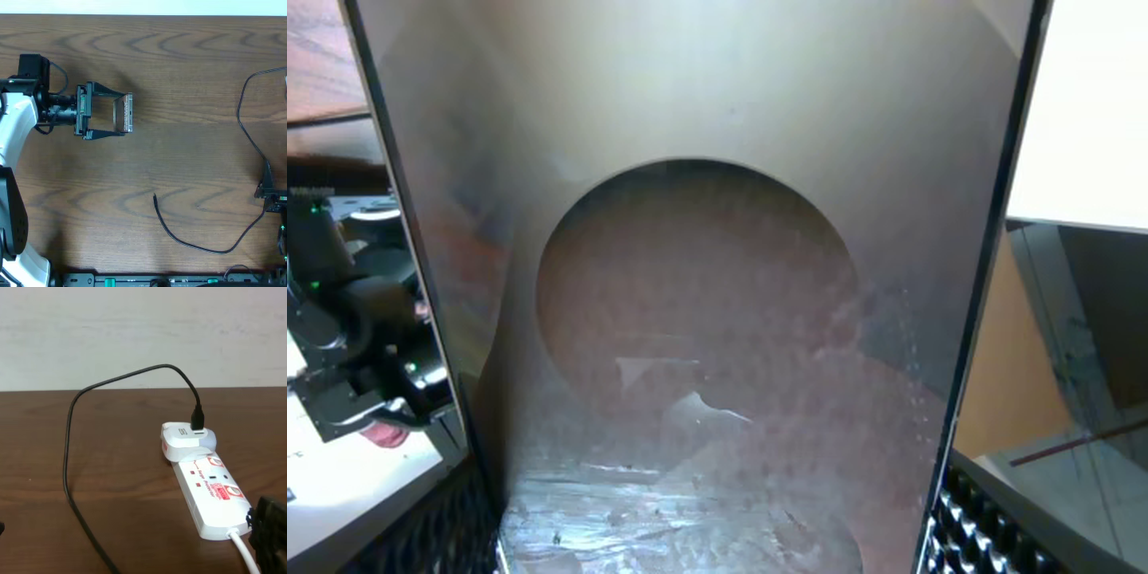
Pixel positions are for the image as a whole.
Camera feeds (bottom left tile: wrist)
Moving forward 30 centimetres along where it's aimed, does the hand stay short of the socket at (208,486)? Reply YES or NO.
NO

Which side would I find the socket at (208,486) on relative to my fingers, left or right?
right

